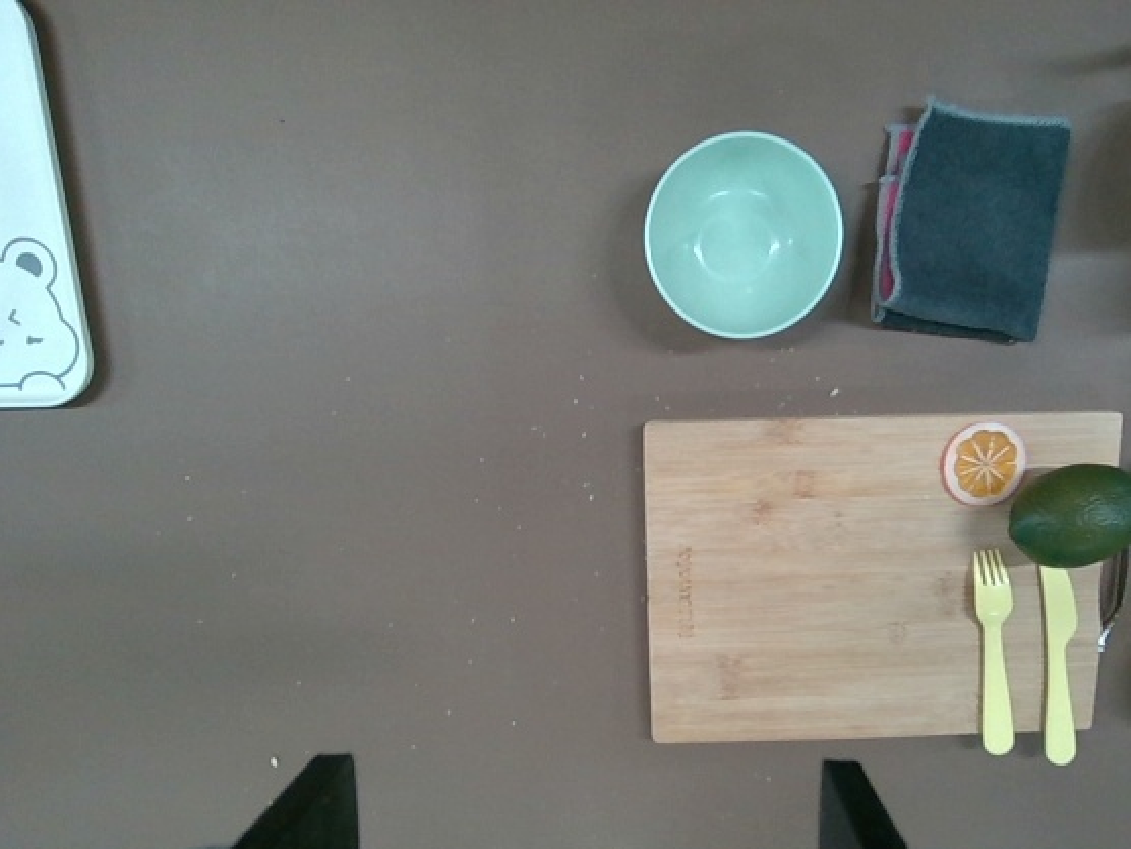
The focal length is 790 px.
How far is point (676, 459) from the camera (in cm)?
54.0
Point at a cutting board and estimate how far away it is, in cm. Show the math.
Position in the image: (812, 548)
Edge pixels: (881, 418), (889, 736)
Apparent size = √((889 - 881)² + (736 - 418)²) = 318 px
Actual size ≈ 23.5 cm
Distance = focal length · actual size / apparent size = 790 · 23.5 / 318 = 58.4 cm
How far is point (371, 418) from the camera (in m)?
0.548
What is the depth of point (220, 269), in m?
0.528
